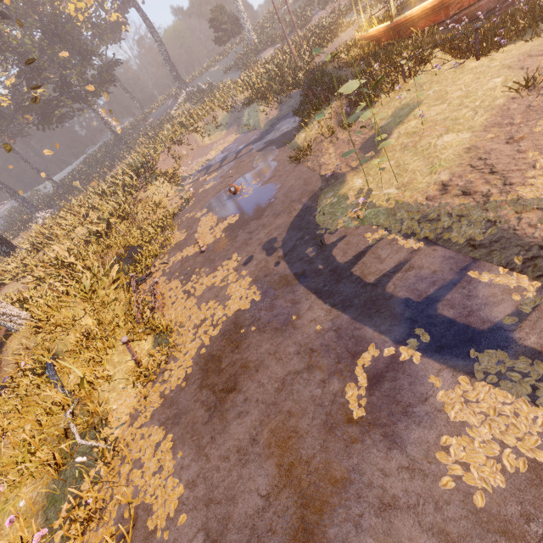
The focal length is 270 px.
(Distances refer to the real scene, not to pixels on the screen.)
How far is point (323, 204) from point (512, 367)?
5.65 meters

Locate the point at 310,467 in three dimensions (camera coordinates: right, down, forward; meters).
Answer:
(0.53, 2.63, 3.64)

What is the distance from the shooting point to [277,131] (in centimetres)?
1616

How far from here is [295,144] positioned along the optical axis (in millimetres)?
12602

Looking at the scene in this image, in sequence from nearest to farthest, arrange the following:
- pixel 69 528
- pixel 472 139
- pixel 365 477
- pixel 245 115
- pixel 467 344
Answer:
pixel 365 477, pixel 467 344, pixel 69 528, pixel 472 139, pixel 245 115

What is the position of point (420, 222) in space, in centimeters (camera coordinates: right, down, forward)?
(300, -98, 546)

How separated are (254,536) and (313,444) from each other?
129 centimetres

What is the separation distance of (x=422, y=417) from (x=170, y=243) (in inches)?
450

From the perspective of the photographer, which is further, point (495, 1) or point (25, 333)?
point (495, 1)

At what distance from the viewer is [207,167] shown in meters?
18.9

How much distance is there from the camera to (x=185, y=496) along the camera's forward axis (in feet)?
13.8

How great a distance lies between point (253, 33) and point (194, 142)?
2988 cm

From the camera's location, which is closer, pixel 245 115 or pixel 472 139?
pixel 472 139

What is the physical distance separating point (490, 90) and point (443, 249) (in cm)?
510

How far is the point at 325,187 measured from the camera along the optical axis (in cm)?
855

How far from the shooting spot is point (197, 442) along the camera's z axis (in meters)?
4.74

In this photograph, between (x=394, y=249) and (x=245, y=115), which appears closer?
(x=394, y=249)

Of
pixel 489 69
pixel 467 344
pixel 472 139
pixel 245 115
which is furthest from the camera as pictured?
pixel 245 115

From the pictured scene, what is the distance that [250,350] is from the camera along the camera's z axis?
556 cm

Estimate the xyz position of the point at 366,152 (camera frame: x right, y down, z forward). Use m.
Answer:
(2.98, -3.75, 8.54)

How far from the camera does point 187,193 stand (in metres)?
16.7

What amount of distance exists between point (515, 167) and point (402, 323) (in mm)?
3469

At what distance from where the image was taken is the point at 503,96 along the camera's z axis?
6.33 meters
